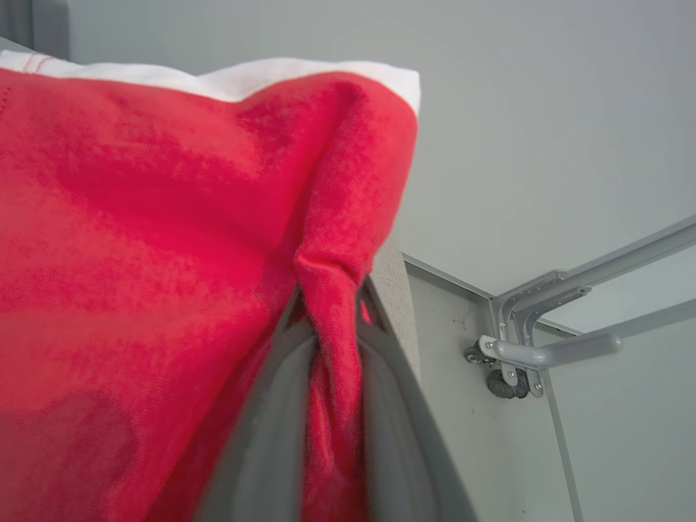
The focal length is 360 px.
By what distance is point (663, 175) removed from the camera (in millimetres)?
615

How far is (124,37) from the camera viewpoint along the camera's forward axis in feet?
1.42

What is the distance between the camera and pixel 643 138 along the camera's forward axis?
0.58m

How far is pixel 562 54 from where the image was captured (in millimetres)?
466

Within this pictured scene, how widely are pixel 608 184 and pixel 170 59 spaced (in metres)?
0.75

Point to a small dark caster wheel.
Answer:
(502, 387)

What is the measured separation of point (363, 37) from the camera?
0.44 m

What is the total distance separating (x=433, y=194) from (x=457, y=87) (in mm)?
212

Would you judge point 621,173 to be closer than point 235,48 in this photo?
No

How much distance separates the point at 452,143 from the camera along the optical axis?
58.2 cm

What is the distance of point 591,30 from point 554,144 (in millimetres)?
179

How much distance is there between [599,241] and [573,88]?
13.84 inches

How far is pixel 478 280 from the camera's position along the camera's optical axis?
946 millimetres

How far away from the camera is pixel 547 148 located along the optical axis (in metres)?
0.59

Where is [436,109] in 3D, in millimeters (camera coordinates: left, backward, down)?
(-129, -529, -224)

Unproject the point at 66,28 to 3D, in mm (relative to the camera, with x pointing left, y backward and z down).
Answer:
(354, -421, -292)

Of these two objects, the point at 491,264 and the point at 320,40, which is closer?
the point at 320,40

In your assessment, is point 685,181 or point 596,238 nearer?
point 685,181
